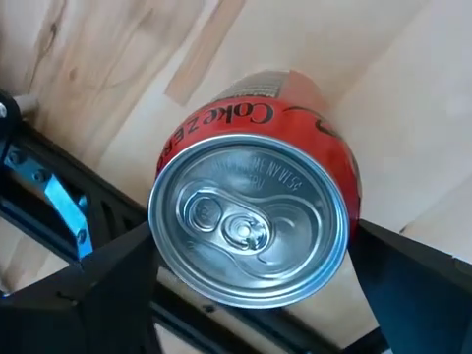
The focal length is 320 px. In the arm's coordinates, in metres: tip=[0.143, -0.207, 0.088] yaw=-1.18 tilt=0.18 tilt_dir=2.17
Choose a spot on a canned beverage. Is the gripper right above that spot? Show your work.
Canned beverage: at (256, 196)
Where the gripper would land: (257, 235)
Error right in the image ≈ 0.000 m
Error up in the image ≈ 0.024 m
Image right, in the arm's axes = (cos(yaw), sin(yaw)) = (cos(-1.18), sin(-1.18)) = (0.381, -0.925)
Image up, in the arm's axes = (-sin(yaw), cos(yaw)) = (0.925, 0.381)
Move = error right × image right + error up × image up = 0.000 × (0.381, -0.925) + 0.024 × (0.925, 0.381) = (0.022, 0.009) m
Target = tip + move = (0.143, -0.207) + (0.022, 0.009) = (0.165, -0.198) m
Length of the move = √(0.022² + 0.009²) = 0.024 m
Lined up (within 0.02 m)? 0.024 ≥ 0.02, so no
